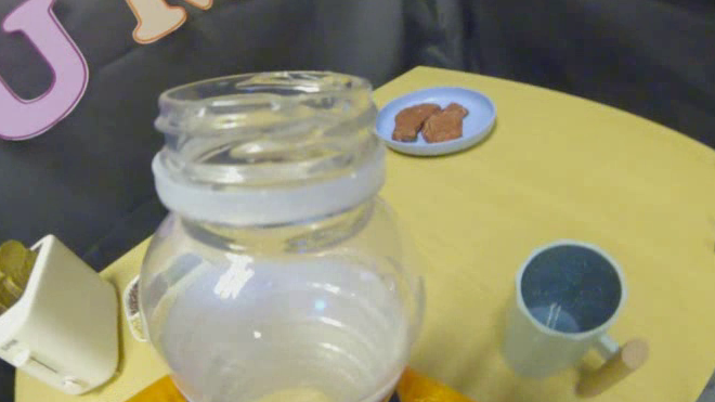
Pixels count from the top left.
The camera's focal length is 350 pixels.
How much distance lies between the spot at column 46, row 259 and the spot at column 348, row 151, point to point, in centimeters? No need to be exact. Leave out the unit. 45
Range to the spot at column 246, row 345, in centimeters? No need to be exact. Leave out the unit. 7
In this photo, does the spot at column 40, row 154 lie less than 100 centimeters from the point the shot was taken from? Yes
